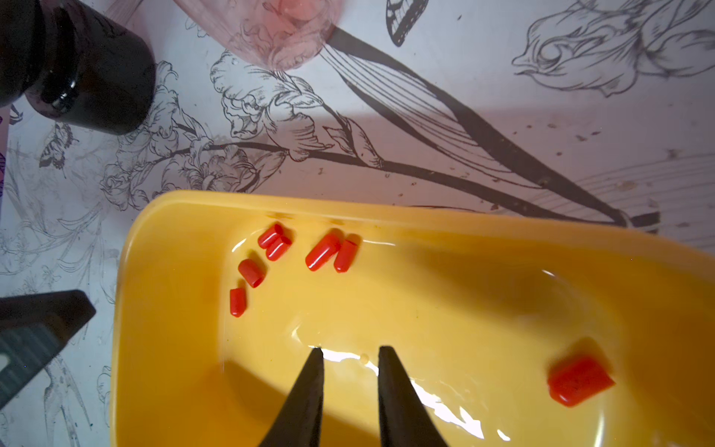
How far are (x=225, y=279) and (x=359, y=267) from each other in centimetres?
10.3

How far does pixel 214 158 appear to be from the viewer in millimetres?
199

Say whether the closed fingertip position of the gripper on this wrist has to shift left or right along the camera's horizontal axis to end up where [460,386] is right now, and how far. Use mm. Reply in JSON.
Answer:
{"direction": "right", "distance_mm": 56}

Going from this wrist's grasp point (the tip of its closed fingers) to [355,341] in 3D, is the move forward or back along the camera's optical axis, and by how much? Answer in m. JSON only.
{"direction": "forward", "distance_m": 0.055}

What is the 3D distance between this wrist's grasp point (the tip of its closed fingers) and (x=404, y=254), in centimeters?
6.2

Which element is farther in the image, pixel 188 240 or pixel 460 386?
pixel 188 240

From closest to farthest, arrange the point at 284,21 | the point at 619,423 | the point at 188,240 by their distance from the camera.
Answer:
1. the point at 619,423
2. the point at 188,240
3. the point at 284,21

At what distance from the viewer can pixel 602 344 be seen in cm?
10.8

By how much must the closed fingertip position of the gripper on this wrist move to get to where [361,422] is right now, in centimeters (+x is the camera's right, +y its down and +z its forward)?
(0.6, 6.2, 5.4)

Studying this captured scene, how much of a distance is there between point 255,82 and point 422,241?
0.16 m

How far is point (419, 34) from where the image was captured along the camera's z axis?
0.14 metres

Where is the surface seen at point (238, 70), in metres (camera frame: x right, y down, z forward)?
(-0.086, -0.106, 0.191)

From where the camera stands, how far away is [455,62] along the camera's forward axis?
0.13 meters

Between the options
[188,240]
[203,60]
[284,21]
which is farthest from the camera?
[203,60]

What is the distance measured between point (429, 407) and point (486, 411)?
0.03 m

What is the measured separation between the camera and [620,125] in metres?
0.11

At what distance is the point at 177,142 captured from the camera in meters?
0.22

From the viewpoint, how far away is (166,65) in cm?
22.2

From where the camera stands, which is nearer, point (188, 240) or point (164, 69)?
point (188, 240)

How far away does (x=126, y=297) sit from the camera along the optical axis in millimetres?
135

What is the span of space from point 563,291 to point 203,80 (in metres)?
0.27

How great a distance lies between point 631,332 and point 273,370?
0.625 feet

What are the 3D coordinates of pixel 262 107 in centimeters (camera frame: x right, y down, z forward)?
(-6.5, -7.6, 18.2)

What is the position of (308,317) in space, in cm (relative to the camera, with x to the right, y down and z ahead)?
(-2.8, 5.9, 16.2)

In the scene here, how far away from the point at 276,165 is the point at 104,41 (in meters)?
0.17

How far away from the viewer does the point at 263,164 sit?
181mm

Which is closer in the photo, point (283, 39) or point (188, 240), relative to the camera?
point (188, 240)
